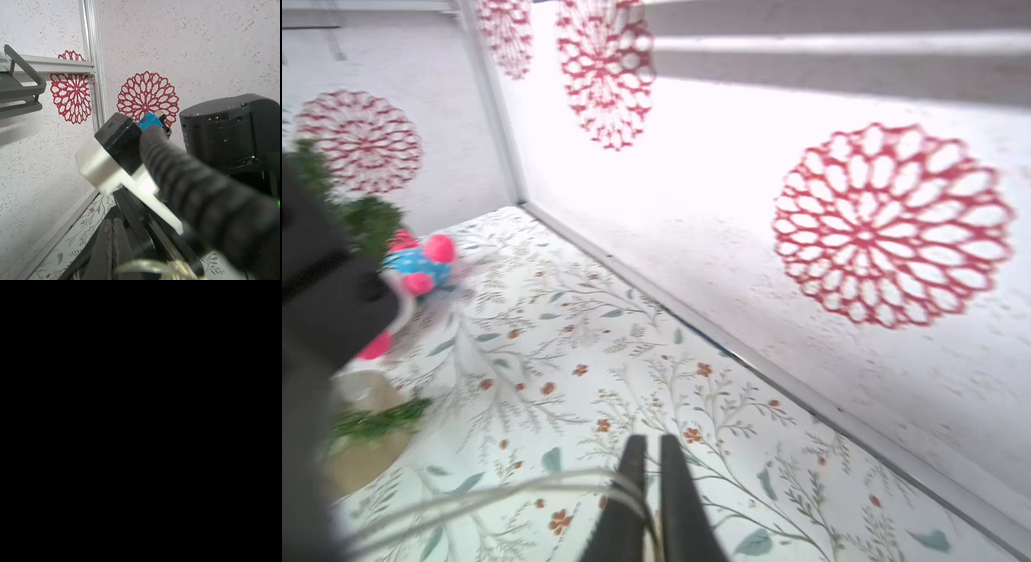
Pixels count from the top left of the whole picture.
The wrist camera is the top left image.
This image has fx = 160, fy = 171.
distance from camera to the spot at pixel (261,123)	12 cm
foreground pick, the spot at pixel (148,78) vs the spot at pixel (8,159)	the spot at pixel (8,159)
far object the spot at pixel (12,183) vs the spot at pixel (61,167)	the spot at pixel (61,167)
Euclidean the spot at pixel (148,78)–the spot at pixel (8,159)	42 cm
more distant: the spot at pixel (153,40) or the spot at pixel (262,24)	the spot at pixel (153,40)
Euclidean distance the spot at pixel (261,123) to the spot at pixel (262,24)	38 cm
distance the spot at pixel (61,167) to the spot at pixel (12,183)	13 cm
